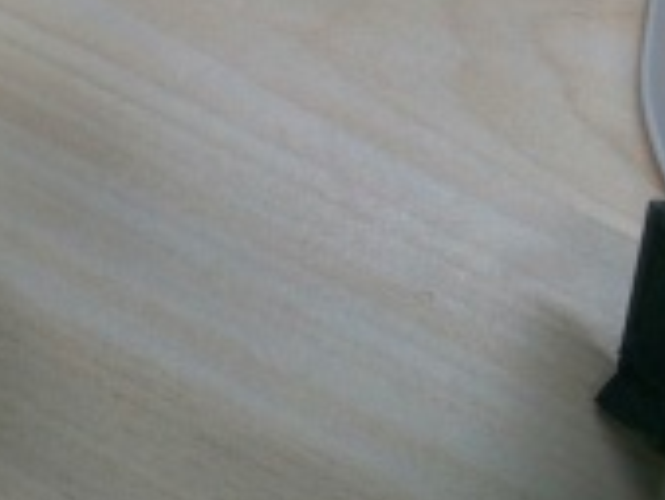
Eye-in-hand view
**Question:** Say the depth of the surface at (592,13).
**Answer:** roughly 0.131 m

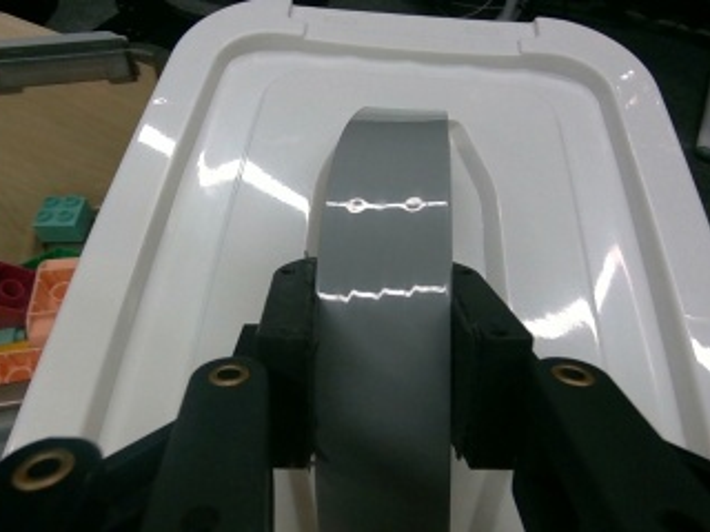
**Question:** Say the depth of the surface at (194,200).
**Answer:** roughly 0.153 m

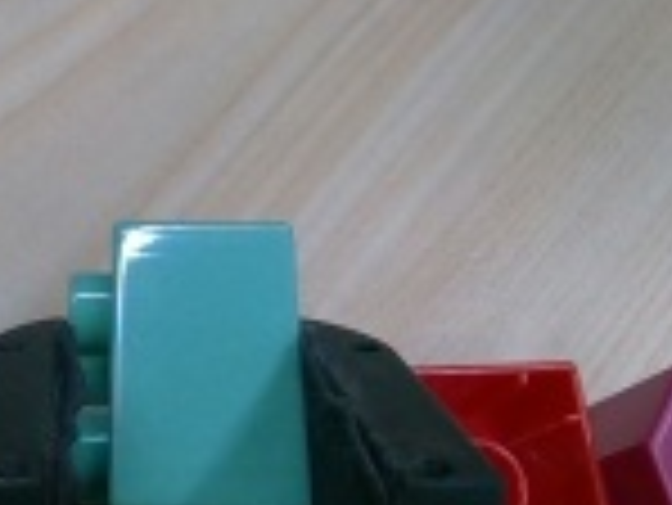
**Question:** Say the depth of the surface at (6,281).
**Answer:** roughly 0.142 m

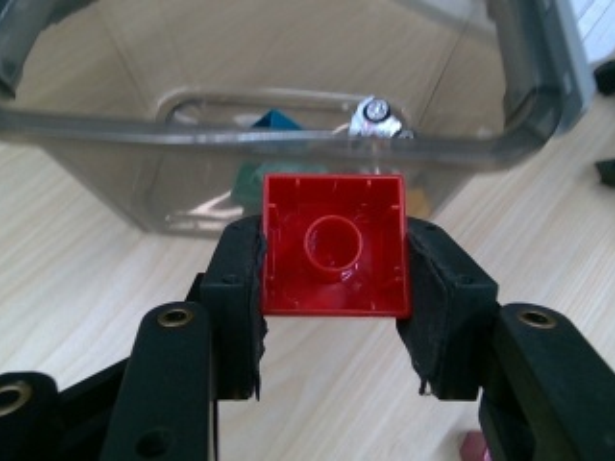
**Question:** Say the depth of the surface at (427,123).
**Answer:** roughly 0.291 m

